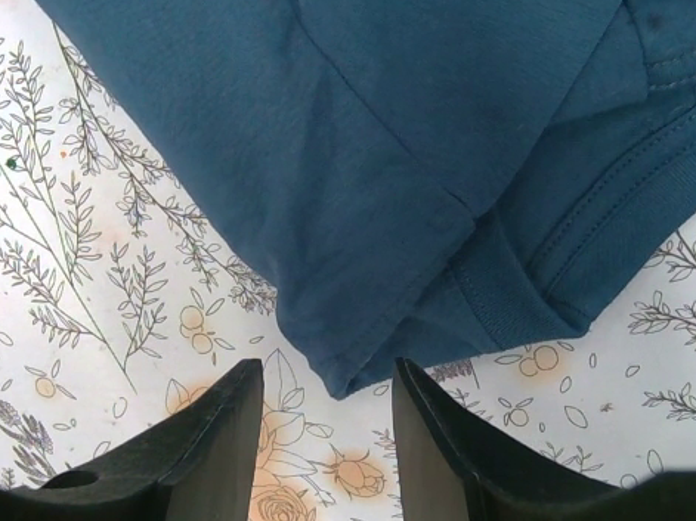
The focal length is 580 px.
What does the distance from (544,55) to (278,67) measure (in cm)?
7.1

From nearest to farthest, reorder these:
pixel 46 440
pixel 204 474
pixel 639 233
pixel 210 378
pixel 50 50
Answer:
1. pixel 204 474
2. pixel 639 233
3. pixel 50 50
4. pixel 210 378
5. pixel 46 440

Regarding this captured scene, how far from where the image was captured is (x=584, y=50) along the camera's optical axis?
155 millimetres

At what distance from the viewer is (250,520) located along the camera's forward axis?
234mm

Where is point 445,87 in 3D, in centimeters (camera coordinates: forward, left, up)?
(16.3, -2.7, 4.7)

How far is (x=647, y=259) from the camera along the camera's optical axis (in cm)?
17.5

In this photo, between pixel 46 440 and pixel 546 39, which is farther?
pixel 46 440

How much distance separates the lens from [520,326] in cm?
17.9

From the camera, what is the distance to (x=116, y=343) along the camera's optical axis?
8.68 inches

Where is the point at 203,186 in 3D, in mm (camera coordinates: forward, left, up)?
(181, 45, 23)

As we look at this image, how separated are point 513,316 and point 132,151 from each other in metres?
0.137

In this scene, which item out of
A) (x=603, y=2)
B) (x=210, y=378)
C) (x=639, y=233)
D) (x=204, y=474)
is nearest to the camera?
(x=204, y=474)

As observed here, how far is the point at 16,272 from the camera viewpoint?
21.9 cm

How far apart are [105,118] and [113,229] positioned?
0.038m

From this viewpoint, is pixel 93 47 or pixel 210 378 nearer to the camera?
pixel 93 47

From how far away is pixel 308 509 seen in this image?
0.227 m

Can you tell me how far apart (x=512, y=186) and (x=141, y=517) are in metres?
0.147

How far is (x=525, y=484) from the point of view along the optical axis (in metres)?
0.070

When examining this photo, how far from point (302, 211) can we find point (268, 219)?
0.011m

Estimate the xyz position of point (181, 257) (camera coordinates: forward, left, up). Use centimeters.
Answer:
(20.6, 6.0, 0.1)

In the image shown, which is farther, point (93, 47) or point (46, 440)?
point (46, 440)

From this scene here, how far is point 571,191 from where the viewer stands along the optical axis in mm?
175

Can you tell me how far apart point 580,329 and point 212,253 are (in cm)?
12.4
